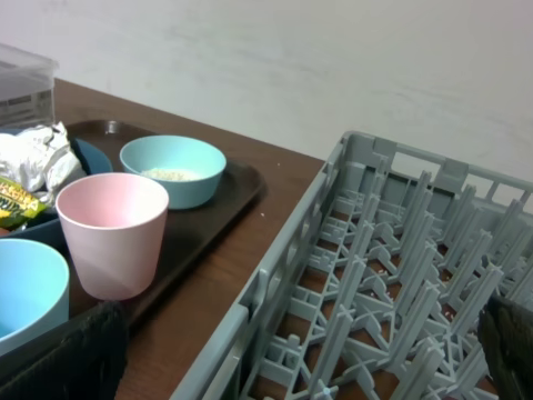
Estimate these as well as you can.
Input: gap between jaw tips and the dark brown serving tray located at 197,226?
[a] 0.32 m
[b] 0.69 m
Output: [a]
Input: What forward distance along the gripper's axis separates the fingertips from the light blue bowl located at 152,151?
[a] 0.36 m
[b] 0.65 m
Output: [a]
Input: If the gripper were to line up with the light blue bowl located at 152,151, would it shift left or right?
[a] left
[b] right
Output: [a]
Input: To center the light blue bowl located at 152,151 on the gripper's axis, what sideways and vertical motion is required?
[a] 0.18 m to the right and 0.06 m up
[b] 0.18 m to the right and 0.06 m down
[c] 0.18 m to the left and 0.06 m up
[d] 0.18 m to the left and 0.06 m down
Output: [d]
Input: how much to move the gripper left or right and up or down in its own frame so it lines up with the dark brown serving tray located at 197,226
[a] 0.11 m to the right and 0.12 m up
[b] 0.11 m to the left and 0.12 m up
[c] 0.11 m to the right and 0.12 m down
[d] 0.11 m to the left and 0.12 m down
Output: [d]
